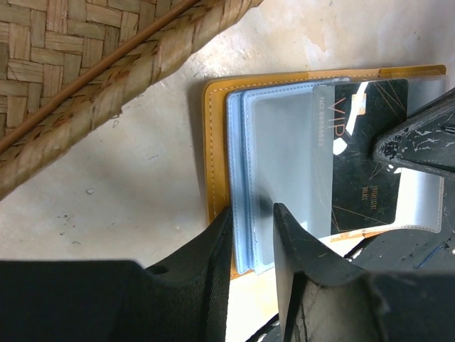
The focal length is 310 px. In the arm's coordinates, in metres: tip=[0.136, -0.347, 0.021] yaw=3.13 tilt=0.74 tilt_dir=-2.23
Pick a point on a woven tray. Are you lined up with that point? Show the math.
Woven tray: pixel (55, 71)
Going straight down, the gripper lands at: (254, 210)
Error right in the image ≈ -0.073 m
Error up in the image ≈ 0.064 m
Image right, in the arm's axes = (cos(yaw), sin(yaw)) = (cos(3.13), sin(3.13)) = (-1.000, 0.012)
Image up, in the arm's axes = (-sin(yaw), cos(yaw)) = (-0.012, -1.000)
Move = error right · image right + error up · image up = -0.073 · (-1.000, 0.012) + 0.064 · (-0.012, -1.000) = (0.072, -0.065) m
Target = tip + move = (0.136, -0.347) + (0.072, -0.065) = (0.208, -0.412) m
Distance to move = √(0.072² + (-0.065)²) = 0.097 m
Lined up (within 0.02 m)? 0.097 ≥ 0.02, so no
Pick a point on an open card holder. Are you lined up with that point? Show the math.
Open card holder: pixel (212, 142)
Going straight down, the gripper lands at: (254, 210)
Error right in the image ≈ -0.017 m
Error up in the image ≈ 0.035 m
Image right, in the arm's axes = (cos(yaw), sin(yaw)) = (cos(3.13), sin(3.13)) = (-1.000, 0.012)
Image up, in the arm's axes = (-sin(yaw), cos(yaw)) = (-0.012, -1.000)
Move = error right · image right + error up · image up = -0.017 · (-1.000, 0.012) + 0.035 · (-0.012, -1.000) = (0.017, -0.035) m
Target = tip + move = (0.136, -0.347) + (0.017, -0.035) = (0.153, -0.382) m
Distance to move = √(0.017² + (-0.035)²) = 0.039 m
Lined up (within 0.02 m)? 0.039 ≥ 0.02, so no
